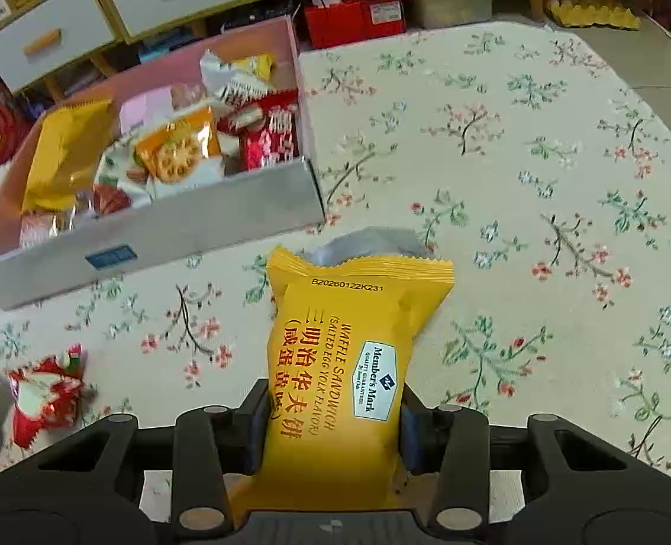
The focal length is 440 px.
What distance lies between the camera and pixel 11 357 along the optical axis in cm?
23.2

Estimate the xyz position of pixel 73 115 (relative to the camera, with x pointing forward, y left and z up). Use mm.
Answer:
(299, 215, 131)

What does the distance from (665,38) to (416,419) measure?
138.5cm

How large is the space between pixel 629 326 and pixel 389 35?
0.967 metres

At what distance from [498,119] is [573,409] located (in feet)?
0.623

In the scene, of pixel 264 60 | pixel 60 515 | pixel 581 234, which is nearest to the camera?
pixel 60 515

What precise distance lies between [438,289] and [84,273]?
0.684ft

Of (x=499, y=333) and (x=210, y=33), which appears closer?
(x=499, y=333)

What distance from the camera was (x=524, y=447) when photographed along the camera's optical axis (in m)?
0.081

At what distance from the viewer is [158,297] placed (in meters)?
0.227

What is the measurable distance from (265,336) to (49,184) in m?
0.221

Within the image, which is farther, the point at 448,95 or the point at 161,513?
the point at 448,95

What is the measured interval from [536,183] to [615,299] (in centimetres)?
8.1

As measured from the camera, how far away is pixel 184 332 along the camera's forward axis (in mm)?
212

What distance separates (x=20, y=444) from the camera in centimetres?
15.6

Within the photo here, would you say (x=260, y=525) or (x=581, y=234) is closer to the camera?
(x=260, y=525)

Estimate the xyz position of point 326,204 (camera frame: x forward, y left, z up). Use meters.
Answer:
(0.244, 0.005, 0.038)

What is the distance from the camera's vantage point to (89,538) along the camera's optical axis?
0.045m

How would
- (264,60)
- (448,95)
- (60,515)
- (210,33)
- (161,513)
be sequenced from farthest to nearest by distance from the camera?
1. (210,33)
2. (264,60)
3. (448,95)
4. (161,513)
5. (60,515)

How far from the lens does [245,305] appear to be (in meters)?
0.214

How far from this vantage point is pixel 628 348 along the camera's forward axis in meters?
0.164

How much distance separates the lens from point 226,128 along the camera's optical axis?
0.731 feet

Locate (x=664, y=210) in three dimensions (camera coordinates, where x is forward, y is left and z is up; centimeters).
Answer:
(19.9, -18.9, 3.7)
